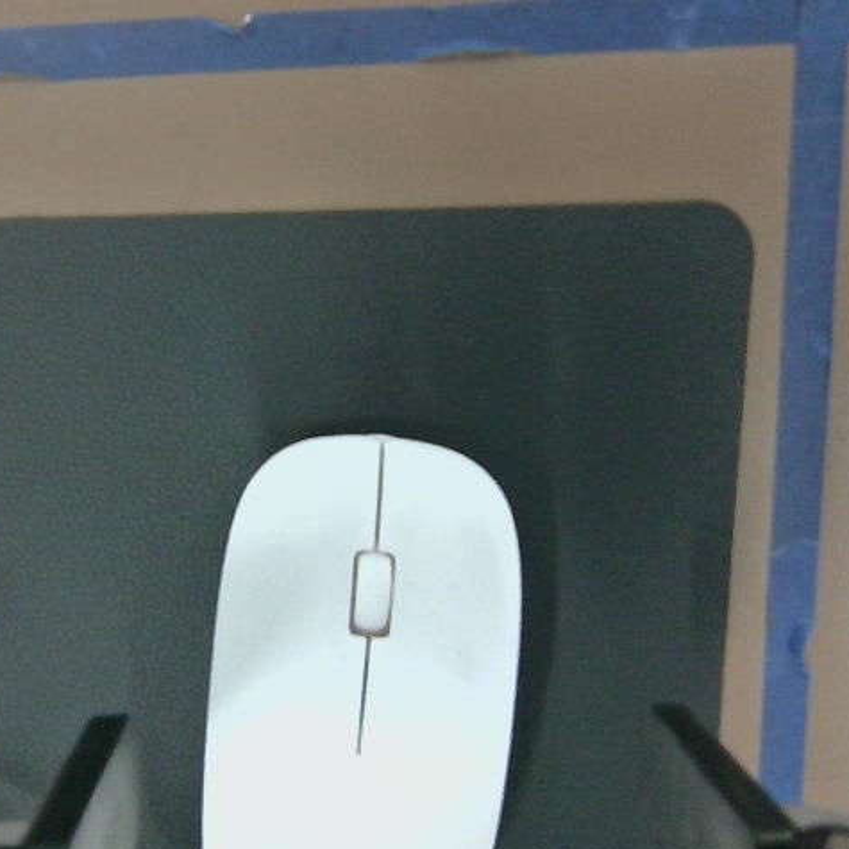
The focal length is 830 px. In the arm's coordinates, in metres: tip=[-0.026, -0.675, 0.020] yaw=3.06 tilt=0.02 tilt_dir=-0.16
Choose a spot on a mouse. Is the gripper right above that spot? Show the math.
Mouse: pixel (367, 644)
Where the gripper would land: (382, 728)
Error right in the picture ≈ -0.003 m
Error up in the picture ≈ 0.018 m
Picture right, in the arm's axes = (cos(yaw), sin(yaw)) = (cos(3.06), sin(3.06)) = (-0.997, 0.082)
Picture up, in the arm's axes = (-sin(yaw), cos(yaw)) = (-0.082, -0.997)
Move = error right * picture right + error up * picture up = -0.003 * (-0.997, 0.082) + 0.018 * (-0.082, -0.997) = (0.002, -0.018) m
New position = tip + move = (-0.026, -0.675) + (0.002, -0.018) = (-0.024, -0.693) m
Length of the move = sqrt(0.002^2 + (-0.018)^2) = 0.018 m
Lined up (within 0.02 m)? 0.018 < 0.02, so yes
